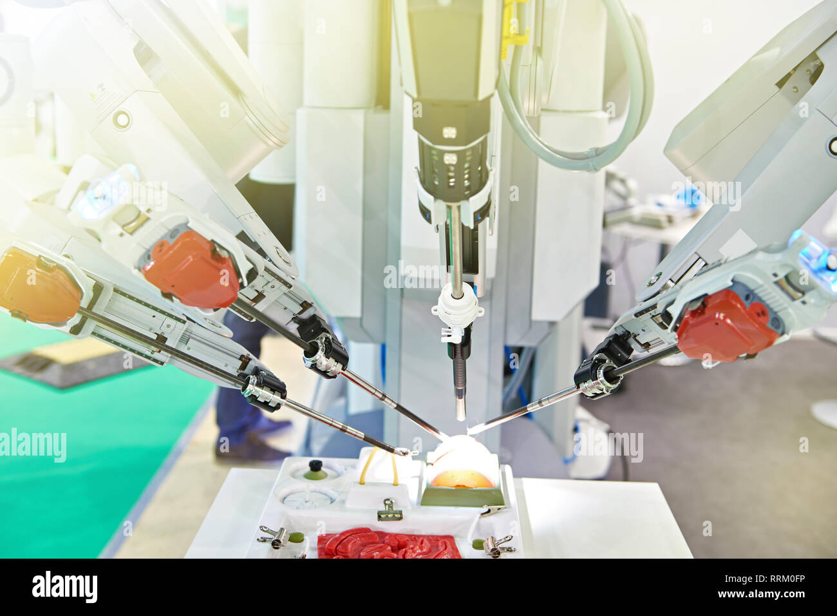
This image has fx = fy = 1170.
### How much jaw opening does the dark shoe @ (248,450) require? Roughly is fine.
Roughly 0.1 metres.

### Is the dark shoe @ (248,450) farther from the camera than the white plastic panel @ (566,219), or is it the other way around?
The dark shoe.

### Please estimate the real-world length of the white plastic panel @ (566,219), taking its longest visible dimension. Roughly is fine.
Roughly 0.4 metres.

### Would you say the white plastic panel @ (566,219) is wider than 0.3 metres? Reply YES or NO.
NO.

